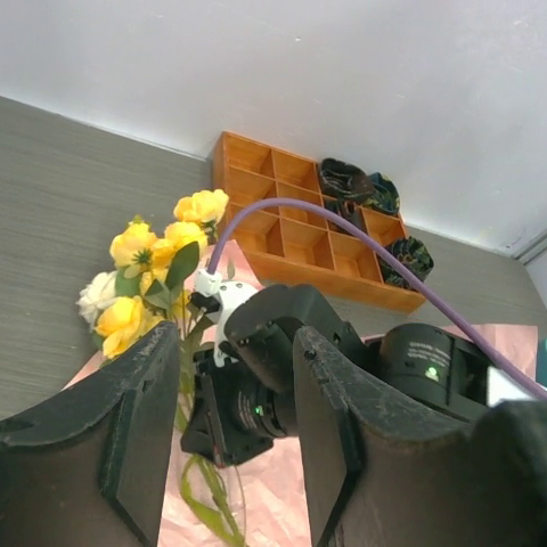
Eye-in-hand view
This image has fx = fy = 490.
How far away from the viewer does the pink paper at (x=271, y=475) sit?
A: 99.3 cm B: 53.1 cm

B

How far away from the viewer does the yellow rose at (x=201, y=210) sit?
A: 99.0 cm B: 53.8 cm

B

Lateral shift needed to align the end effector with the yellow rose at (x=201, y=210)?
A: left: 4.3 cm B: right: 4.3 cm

A

